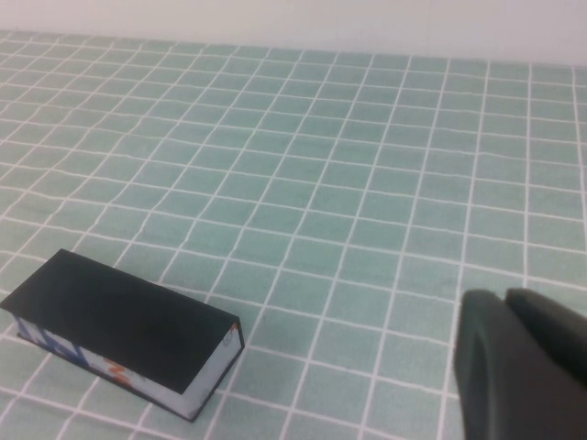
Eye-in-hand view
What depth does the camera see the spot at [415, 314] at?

0.442 m

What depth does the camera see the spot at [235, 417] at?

0.389 m

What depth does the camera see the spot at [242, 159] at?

0.631 m

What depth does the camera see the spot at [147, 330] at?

0.394 m

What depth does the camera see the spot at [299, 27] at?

0.790 m

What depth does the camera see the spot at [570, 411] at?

0.072 m

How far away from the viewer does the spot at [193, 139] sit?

0.670 m

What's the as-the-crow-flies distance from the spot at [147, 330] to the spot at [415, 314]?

0.205 m

